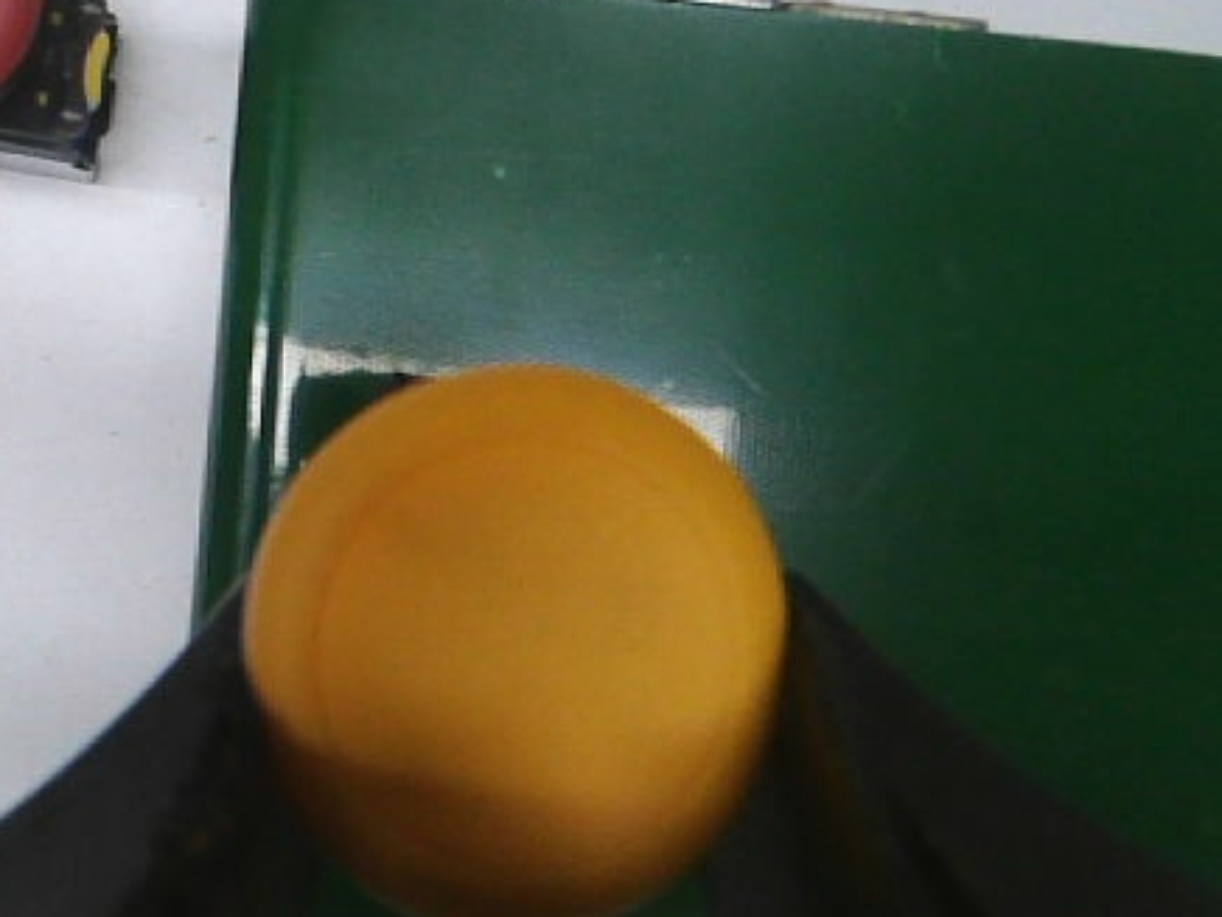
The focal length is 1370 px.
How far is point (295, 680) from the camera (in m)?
0.102
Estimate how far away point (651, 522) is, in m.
0.106
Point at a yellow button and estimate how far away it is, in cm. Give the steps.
Pixel: (514, 626)
Endpoints: (436, 382), (613, 914)
Apparent span = sqrt((613 - 436)^2 + (914 - 382)^2) = 561 px
Real span ≈ 4.3 cm
Depth = focal length * real span / apparent span = 1370 * 4.3 / 561 = 10.5 cm
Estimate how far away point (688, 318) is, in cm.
20.6
